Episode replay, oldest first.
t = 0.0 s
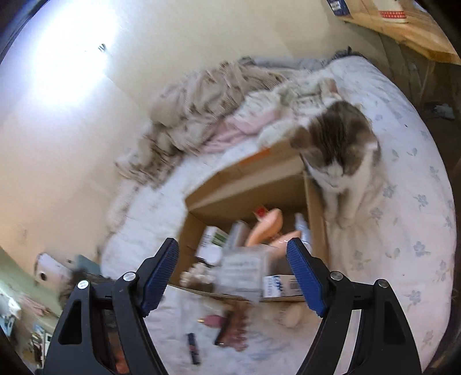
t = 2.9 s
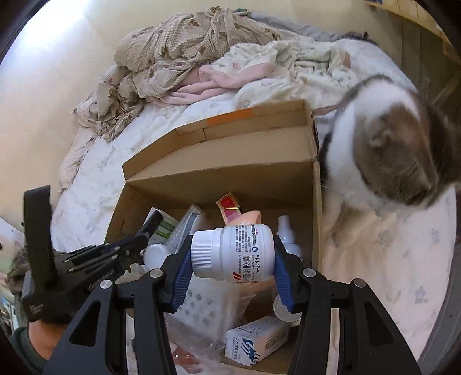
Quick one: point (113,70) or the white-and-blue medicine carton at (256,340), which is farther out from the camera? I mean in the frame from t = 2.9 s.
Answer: point (113,70)
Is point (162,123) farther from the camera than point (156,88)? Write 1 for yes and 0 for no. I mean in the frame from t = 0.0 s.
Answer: 0
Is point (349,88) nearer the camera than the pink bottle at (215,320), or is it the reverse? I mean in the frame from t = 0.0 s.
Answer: the pink bottle at (215,320)
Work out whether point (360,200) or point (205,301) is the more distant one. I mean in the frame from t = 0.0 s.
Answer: point (205,301)
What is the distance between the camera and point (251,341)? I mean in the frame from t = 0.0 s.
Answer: about 22.0 centimeters
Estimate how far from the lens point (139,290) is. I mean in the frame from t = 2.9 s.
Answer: about 6.0 centimeters
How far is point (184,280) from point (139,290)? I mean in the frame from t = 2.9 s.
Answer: about 2.7 centimeters
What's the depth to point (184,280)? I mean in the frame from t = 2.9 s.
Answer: about 8.2 centimeters
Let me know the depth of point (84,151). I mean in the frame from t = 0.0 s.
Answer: about 118.5 centimeters
